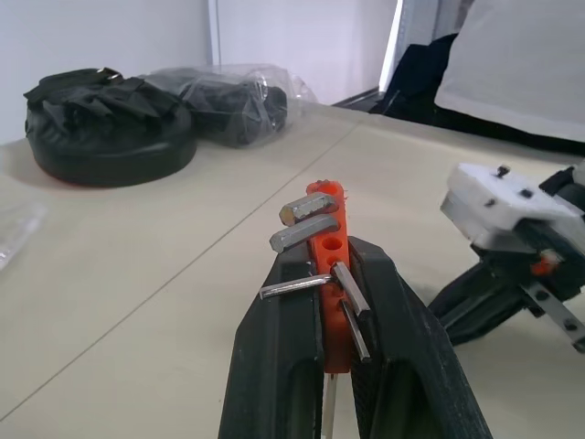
What is the depth value of the red-orange hex key holder seen at (328, 240)?
It's roughly 8.7 centimeters from the lens.

How far off is the red-orange hex key holder seen at (328, 240) from the point at (372, 260)?
Around 1.2 centimeters, point to point.

The point at (384, 309) — depth?
The depth is 6.5 centimeters.

The point at (550, 224) closer than 8 centimeters to the lens? Answer yes or no.
no

The point at (193, 138) is how far from the camera?
Close to 48.9 centimeters.

Who's farther from the camera here, the point at (466, 312) or the point at (203, 38)?
The point at (203, 38) is further away.

What depth does the camera see the point at (372, 260) at?
Its depth is about 7.9 centimeters.

Say the depth of the point at (61, 182).
Approximately 42.8 centimeters.

